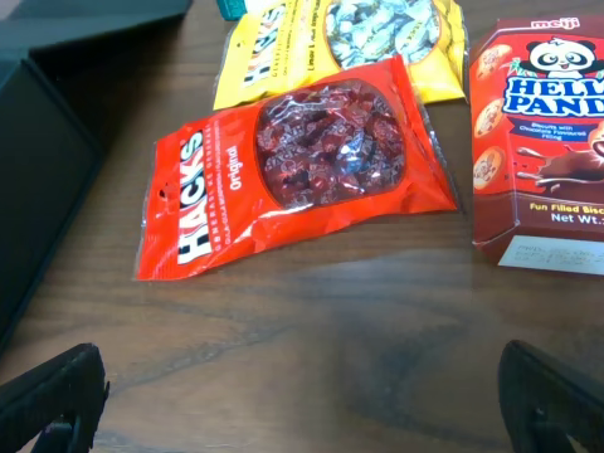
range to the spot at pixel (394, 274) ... 207mm
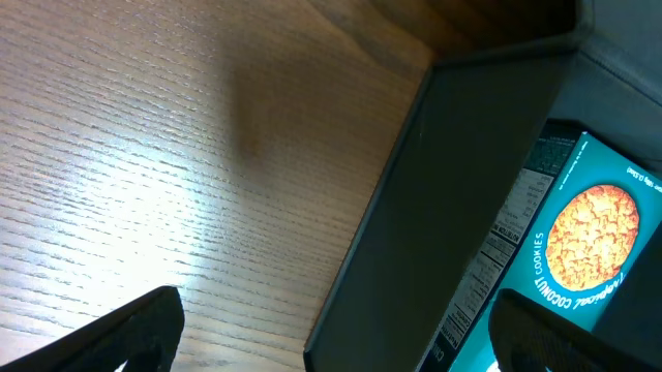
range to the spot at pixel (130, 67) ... 142mm
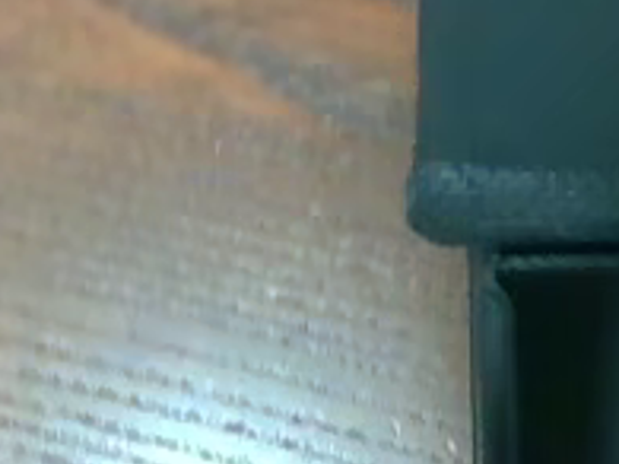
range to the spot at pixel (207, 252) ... 157mm
